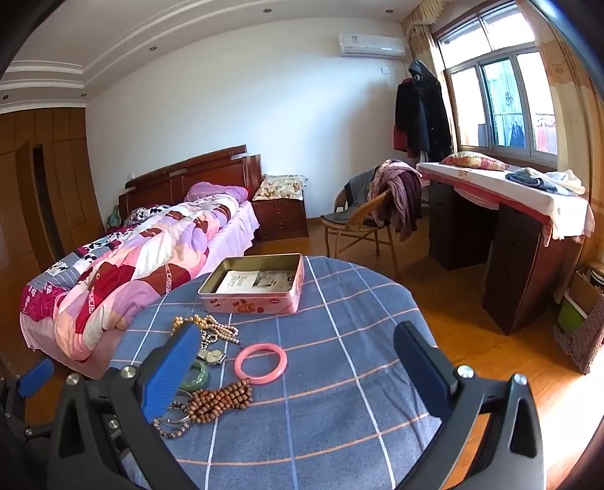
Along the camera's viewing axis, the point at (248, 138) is 2.36m out.
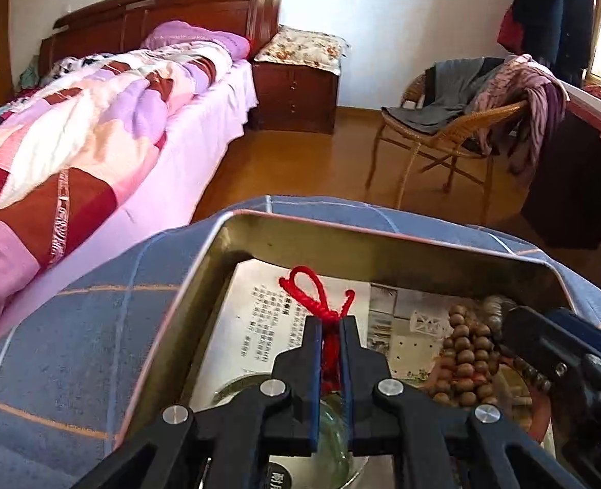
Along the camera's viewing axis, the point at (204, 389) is 0.13m out.
